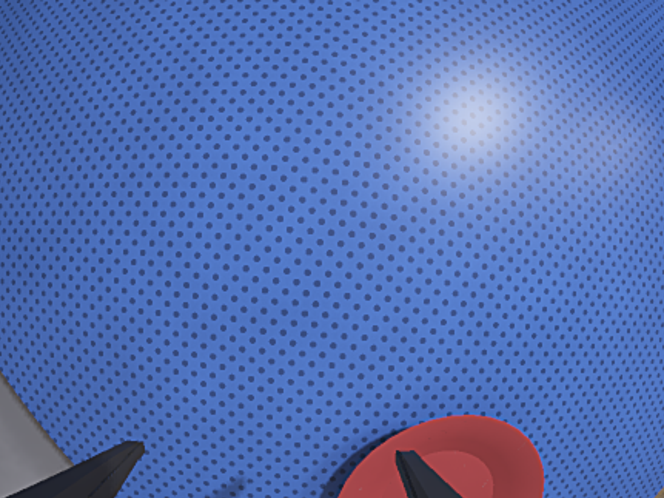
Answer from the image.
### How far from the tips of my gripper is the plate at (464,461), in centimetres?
about 18.4 centimetres

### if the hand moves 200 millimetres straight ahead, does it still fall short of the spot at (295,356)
no

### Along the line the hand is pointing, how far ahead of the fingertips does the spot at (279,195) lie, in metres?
about 0.125 metres

